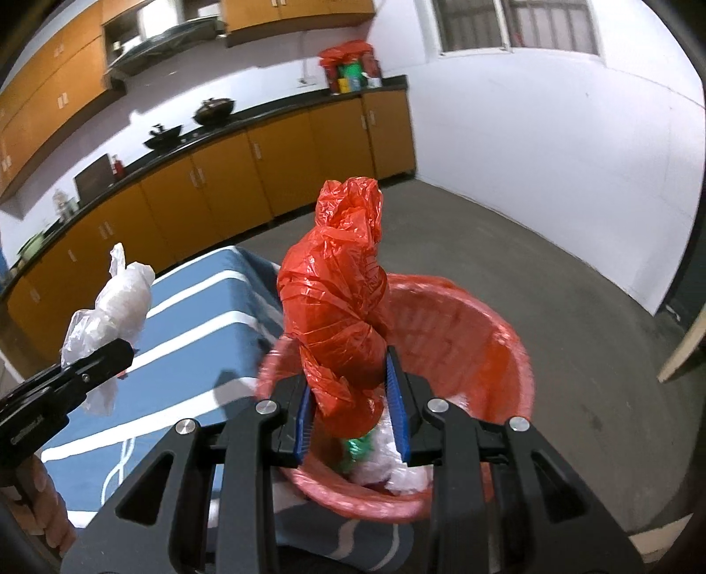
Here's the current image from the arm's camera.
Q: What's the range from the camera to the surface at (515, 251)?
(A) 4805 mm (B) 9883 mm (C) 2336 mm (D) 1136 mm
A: D
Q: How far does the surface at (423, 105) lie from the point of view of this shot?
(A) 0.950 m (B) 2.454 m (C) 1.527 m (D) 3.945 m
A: C
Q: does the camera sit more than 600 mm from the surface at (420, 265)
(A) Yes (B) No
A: A
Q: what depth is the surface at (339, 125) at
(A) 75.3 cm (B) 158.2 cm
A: B
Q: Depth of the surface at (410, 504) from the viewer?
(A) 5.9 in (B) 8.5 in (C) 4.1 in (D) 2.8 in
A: A
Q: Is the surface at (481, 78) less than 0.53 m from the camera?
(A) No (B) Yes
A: A
